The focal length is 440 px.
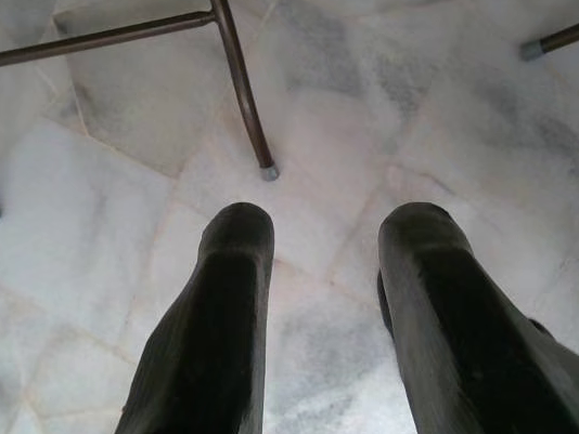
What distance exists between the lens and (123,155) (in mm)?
658

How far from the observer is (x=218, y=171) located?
639mm

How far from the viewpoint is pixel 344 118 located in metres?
0.62

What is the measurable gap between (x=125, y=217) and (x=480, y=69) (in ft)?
1.82

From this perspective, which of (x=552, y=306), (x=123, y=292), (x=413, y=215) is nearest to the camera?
(x=413, y=215)

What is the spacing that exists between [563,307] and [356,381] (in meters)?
0.30

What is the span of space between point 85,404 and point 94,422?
0.03 metres

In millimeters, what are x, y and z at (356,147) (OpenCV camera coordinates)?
(94, -98, 615)

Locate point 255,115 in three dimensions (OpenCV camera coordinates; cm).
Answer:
(-4.3, -12.9, 55.1)

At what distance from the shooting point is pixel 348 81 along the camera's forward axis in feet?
2.02

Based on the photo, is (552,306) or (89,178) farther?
(89,178)

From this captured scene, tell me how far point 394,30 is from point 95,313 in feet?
1.99

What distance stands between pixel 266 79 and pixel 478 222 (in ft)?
1.18

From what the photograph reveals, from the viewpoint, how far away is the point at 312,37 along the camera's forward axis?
62.1cm

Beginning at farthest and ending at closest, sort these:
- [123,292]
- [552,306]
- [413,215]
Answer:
[123,292] > [552,306] > [413,215]

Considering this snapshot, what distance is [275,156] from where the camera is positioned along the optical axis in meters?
0.63

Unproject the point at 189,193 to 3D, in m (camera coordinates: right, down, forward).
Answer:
(-0.147, -0.035, 0.646)

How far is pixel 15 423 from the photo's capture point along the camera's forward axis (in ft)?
2.25

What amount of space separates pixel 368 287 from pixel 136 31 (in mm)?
445

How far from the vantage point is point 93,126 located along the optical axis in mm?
664

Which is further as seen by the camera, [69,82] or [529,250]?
[69,82]

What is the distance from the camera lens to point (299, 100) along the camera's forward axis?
62.4 cm
